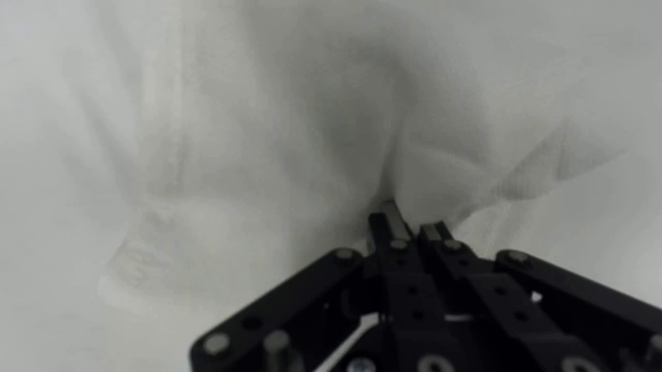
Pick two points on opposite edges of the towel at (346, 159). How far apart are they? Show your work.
Physical size ≈ 21.1 cm
Edges: (139, 159), (612, 159)
Size in the image = 612 - 139 = 473 px
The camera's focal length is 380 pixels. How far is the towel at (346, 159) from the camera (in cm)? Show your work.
Depth = focal length · physical size / size in the image = 380 · 21.1 / 473 = 17.0 cm
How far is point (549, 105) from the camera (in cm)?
15.3
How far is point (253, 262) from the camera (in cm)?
19.0
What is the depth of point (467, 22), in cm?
14.3
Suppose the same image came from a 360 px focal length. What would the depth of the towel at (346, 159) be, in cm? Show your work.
Depth = focal length · physical size / size in the image = 360 · 21.1 / 473 = 16.1 cm
